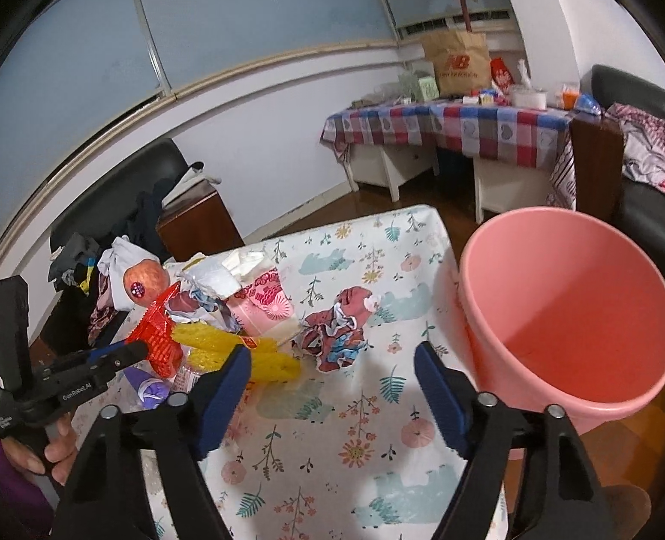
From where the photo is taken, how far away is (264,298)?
0.741ft

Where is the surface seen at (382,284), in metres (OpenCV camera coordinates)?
(0.049, 0.015, 0.259)

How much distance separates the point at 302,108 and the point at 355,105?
32.4cm

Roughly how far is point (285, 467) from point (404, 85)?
1567mm

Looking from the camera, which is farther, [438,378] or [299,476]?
[299,476]

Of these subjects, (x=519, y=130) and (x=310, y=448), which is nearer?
(x=310, y=448)

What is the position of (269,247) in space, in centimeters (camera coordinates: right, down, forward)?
(-8.9, -3.1, 36.3)

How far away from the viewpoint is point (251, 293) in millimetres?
214

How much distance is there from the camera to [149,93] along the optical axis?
817mm

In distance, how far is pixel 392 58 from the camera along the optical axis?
1.401m

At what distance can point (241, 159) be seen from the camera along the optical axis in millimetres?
1270

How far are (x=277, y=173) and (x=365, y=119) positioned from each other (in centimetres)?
58.1

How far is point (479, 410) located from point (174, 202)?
871 millimetres

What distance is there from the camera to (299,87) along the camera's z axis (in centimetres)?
124.5

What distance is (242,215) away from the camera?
141.5 centimetres

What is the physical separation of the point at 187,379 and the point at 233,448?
6.5 cm

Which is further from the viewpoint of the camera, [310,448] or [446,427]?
[310,448]

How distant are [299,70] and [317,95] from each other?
0.671 ft

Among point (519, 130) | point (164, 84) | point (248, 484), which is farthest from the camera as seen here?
point (164, 84)

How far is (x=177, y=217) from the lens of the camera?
539 millimetres

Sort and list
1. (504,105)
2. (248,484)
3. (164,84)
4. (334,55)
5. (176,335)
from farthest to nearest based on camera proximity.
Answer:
(334,55) > (164,84) > (504,105) > (176,335) > (248,484)

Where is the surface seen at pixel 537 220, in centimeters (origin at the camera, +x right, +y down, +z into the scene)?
(21.5, -5.4, 21.4)

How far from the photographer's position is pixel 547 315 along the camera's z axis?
0.265m
